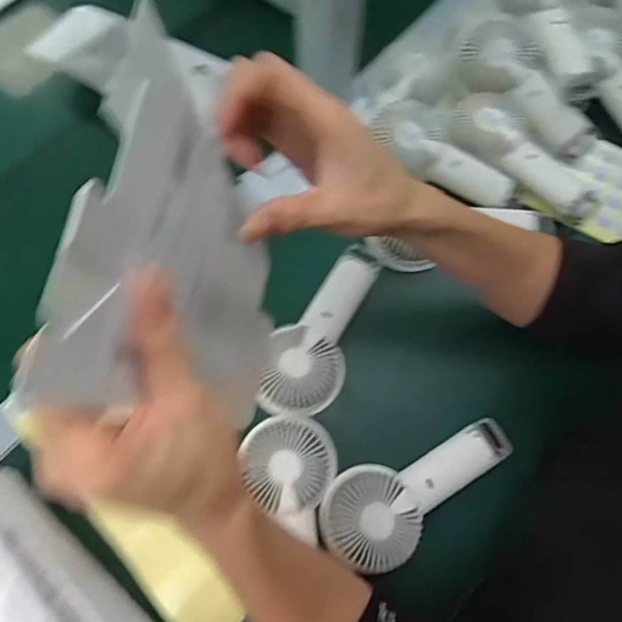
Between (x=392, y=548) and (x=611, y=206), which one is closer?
(x=392, y=548)

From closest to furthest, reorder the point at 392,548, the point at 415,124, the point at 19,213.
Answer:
1. the point at 392,548
2. the point at 415,124
3. the point at 19,213

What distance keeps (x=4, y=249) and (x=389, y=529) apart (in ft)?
1.767

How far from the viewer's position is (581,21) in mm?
525

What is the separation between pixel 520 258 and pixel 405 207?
12.4 centimetres

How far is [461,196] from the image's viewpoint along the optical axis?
52.1 cm

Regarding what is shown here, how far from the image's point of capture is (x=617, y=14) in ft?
1.718

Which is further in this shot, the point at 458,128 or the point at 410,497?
the point at 458,128

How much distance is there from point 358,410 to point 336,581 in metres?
0.211

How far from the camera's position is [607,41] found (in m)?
0.527

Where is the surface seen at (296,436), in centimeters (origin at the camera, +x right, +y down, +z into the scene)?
(-1.3, 11.6, 45.7)

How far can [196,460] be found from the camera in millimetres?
215

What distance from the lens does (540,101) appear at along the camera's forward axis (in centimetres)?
52.8

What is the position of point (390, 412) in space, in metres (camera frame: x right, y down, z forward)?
(0.085, 0.109, 0.533)

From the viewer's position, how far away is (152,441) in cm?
20.0

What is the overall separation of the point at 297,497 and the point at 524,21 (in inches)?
20.69

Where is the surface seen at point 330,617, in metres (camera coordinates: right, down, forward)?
(0.012, 0.194, 0.314)

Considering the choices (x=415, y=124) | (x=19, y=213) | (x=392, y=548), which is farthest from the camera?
(x=19, y=213)

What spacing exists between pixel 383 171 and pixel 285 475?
10.45 inches

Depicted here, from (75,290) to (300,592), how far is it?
0.765ft

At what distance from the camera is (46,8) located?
0.693 metres

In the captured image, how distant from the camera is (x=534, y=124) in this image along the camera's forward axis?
531 mm

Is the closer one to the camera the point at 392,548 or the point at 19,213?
the point at 392,548
